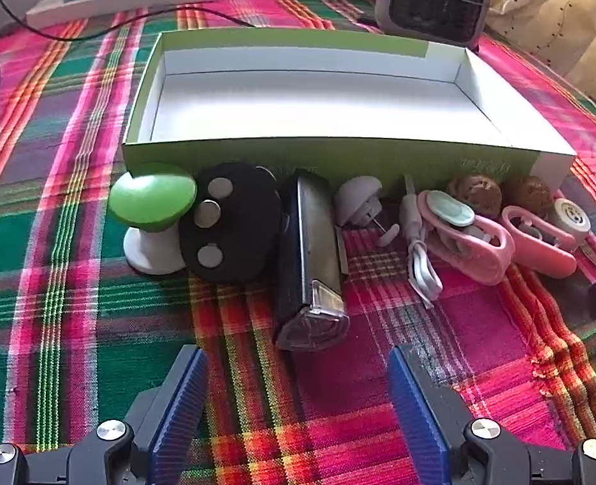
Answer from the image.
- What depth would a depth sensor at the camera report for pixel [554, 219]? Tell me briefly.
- Seen from the camera, pixel [554, 219] lies at a depth of 17.4 cm.
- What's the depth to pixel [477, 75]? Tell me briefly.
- The z-distance from the camera to pixel [477, 75] is 26.8 cm.
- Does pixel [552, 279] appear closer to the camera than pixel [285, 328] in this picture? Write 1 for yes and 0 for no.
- 0
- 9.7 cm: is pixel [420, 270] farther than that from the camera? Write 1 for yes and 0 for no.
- 1
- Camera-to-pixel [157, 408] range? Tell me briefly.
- From the lens, pixel [157, 408] is about 8.2 cm away.
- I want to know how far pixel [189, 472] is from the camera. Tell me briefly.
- The estimated depth of pixel [189, 472] from the camera is 10.1 cm.
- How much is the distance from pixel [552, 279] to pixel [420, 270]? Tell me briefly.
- The distance separating pixel [552, 279] and pixel [420, 270] is roughly 8.4 cm.
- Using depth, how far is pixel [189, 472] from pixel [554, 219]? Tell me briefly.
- Going straight from pixel [189, 472] to pixel [554, 219] covers 20.0 cm.
